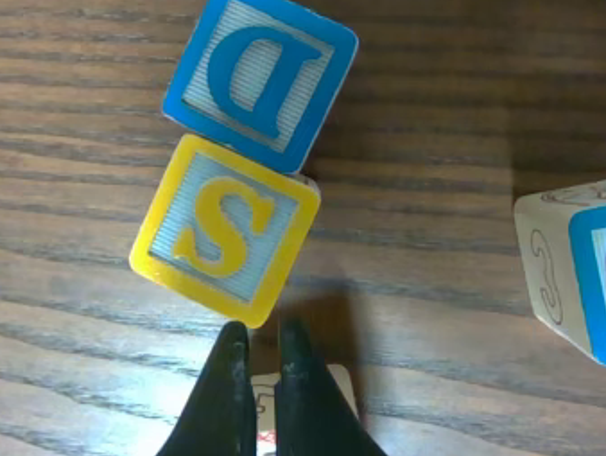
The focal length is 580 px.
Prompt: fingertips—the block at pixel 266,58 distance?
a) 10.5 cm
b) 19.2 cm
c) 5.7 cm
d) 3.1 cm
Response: c) 5.7 cm

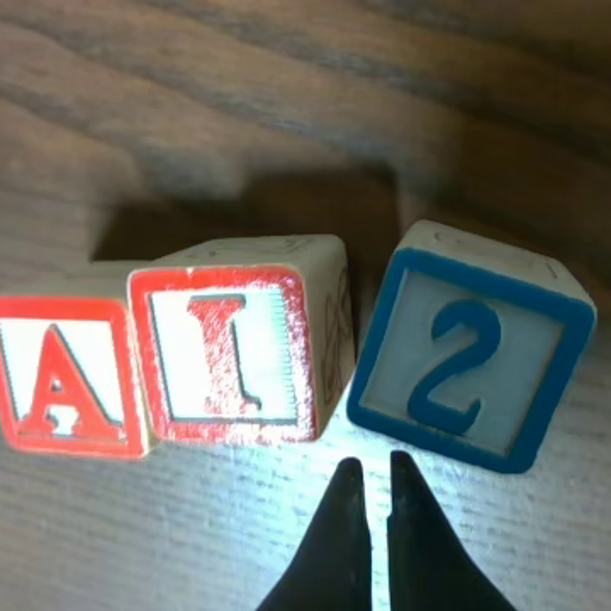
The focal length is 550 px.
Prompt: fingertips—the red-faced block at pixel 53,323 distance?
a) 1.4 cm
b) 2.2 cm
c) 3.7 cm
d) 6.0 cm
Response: d) 6.0 cm

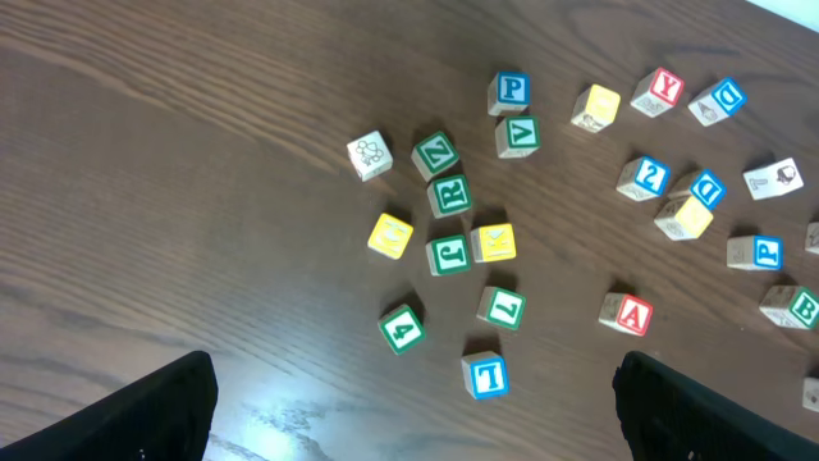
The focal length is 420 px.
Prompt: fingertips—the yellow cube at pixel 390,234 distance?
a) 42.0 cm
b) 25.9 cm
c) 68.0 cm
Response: b) 25.9 cm

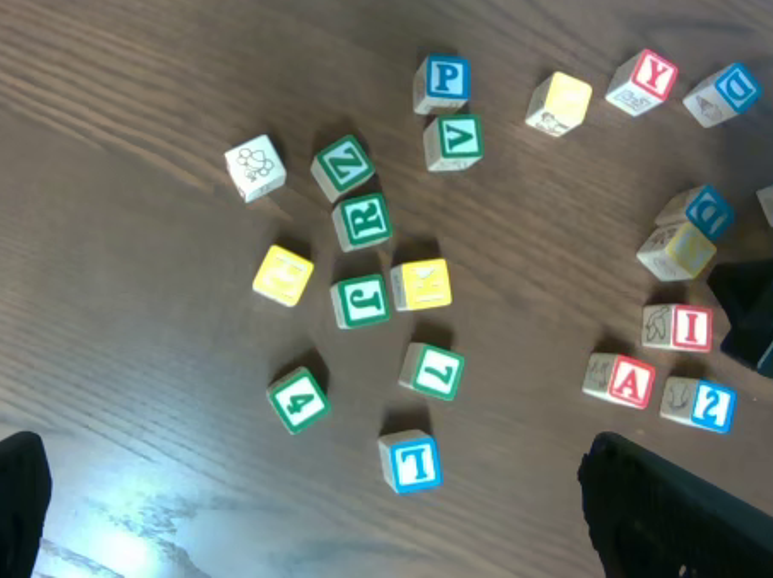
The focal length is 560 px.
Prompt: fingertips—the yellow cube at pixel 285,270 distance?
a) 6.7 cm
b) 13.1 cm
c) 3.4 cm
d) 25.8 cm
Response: d) 25.8 cm

